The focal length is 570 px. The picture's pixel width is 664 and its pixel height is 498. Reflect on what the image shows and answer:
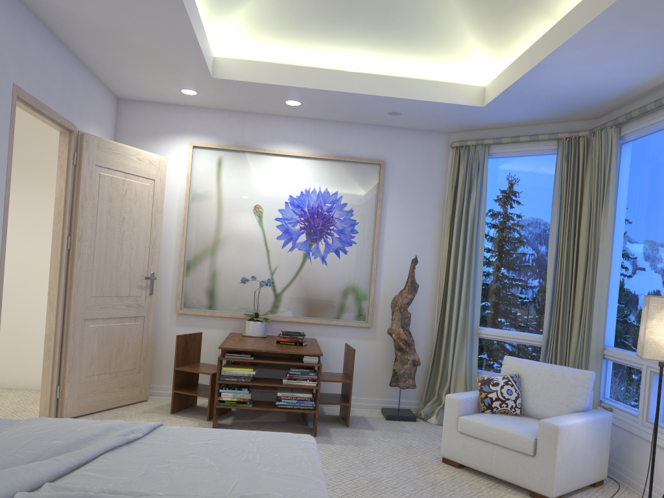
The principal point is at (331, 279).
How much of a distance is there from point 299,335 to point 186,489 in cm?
278

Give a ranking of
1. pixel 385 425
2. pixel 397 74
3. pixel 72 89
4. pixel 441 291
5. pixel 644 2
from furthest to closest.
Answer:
1. pixel 441 291
2. pixel 385 425
3. pixel 397 74
4. pixel 72 89
5. pixel 644 2

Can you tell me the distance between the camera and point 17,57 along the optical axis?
3069mm

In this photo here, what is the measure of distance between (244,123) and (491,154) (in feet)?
6.96

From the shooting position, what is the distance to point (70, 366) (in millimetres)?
4029

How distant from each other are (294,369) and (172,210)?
5.94 feet

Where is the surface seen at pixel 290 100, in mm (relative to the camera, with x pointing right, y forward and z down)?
(-321, 4478, -1401)

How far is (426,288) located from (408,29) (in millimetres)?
2148

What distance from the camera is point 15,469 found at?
1.64 m

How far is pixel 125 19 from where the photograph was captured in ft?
10.5

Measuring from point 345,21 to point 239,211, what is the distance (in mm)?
1783

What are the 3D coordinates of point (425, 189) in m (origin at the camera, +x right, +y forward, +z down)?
(0.82, 5.08, -0.80)

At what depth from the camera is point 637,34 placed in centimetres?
287

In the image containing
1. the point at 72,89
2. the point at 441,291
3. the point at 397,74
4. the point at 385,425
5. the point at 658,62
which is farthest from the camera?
the point at 441,291

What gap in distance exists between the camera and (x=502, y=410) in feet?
12.2

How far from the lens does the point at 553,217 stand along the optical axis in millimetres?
4453

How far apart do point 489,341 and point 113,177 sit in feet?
10.7

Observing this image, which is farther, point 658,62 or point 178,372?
point 178,372

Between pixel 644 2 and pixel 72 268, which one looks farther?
pixel 72 268

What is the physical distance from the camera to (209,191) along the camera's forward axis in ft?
16.1

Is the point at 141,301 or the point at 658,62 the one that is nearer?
the point at 658,62

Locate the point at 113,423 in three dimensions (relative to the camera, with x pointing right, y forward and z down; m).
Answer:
(-0.84, 2.20, 0.55)

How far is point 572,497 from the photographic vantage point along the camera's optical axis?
334cm
